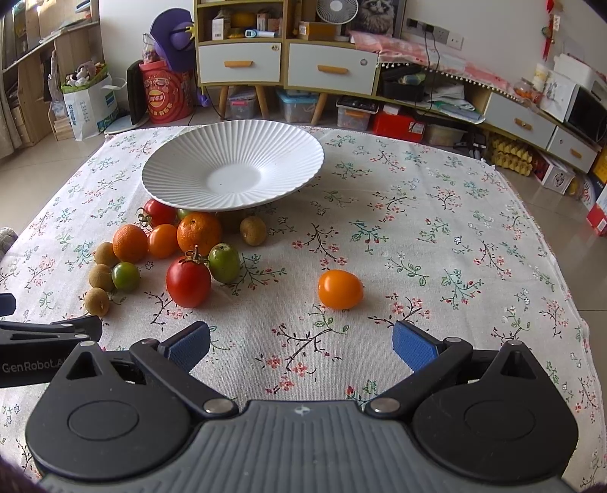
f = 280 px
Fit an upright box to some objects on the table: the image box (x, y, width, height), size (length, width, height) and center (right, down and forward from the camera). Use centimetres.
- red tomato: [166, 256, 45, 52], [3.4, 2.9, 3.5], [-8.9, 3.3, 20.9] cm
- small brown fruit: [88, 264, 27, 28], [2.6, 1.8, 2.2], [-18.5, 2.9, 21.2] cm
- green tomato: [112, 262, 28, 30], [2.5, 1.9, 2.2], [-15.7, 2.9, 21.6] cm
- orange tomato: [318, 270, 45, 40], [3.4, 2.6, 2.3], [2.9, 3.7, 22.2] cm
- green tomato: [208, 243, 32, 41], [2.3, 2.3, 3.1], [-6.4, 1.7, 22.7] cm
- orange tomato: [148, 224, 30, 35], [2.6, 2.5, 2.4], [-13.1, -0.4, 24.5] cm
- small brown fruit: [239, 216, 28, 30], [2.2, 2.0, 2.3], [-4.6, -1.1, 25.9] cm

